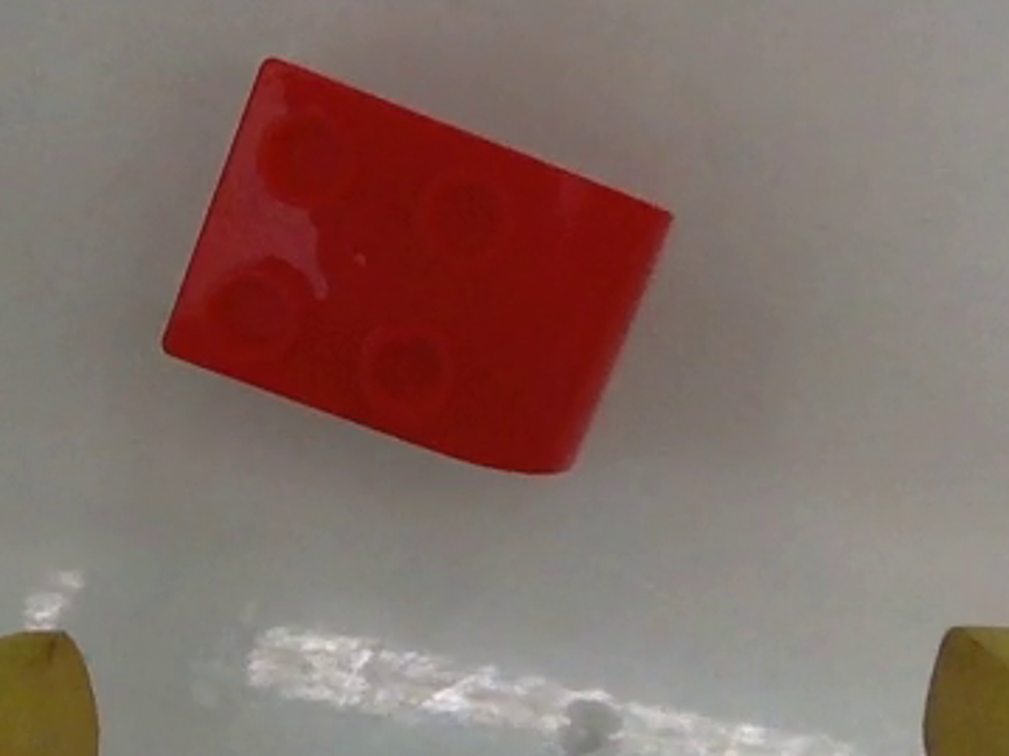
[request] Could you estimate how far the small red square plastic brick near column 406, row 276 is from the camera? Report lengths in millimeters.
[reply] 109 mm.
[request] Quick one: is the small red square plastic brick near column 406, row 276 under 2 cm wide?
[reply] No.
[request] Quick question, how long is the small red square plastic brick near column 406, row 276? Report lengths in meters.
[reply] 0.043 m.
